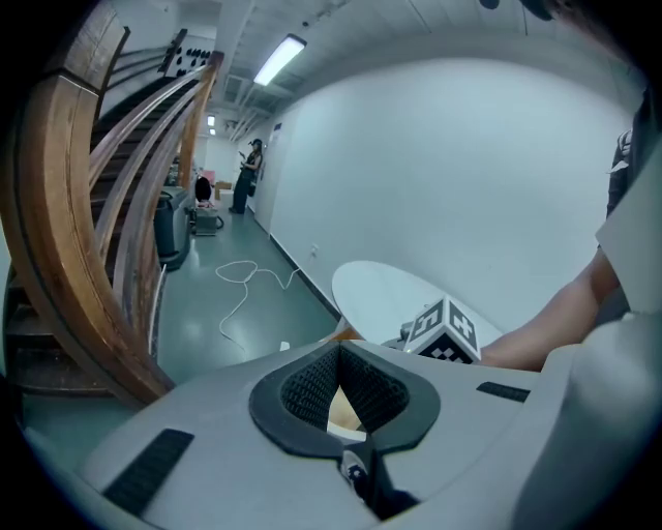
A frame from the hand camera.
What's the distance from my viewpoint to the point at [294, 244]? Estimated at 179.5 cm.
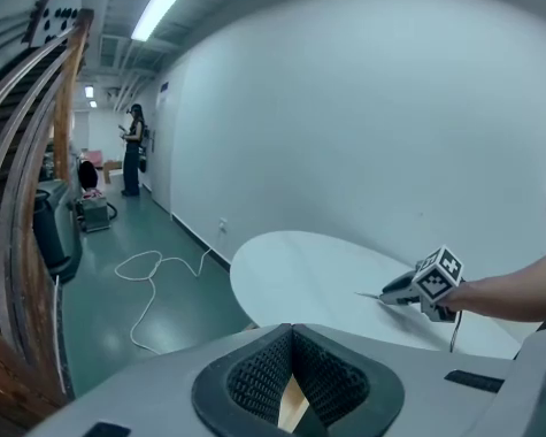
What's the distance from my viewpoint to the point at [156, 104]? Estimated at 231.6 cm.
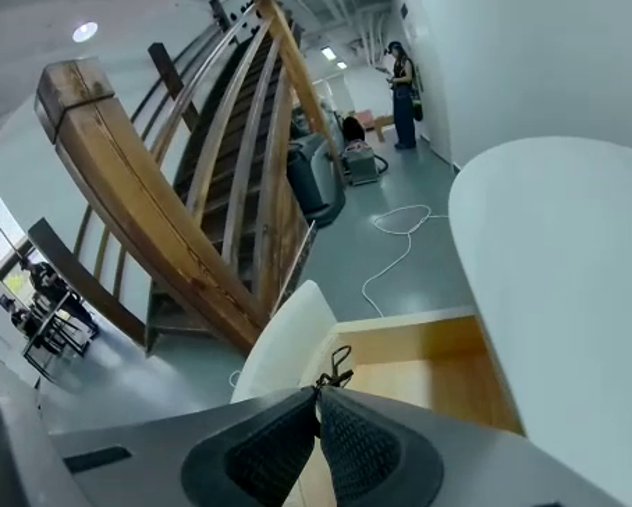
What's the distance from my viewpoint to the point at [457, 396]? Estimated at 20.4 cm.
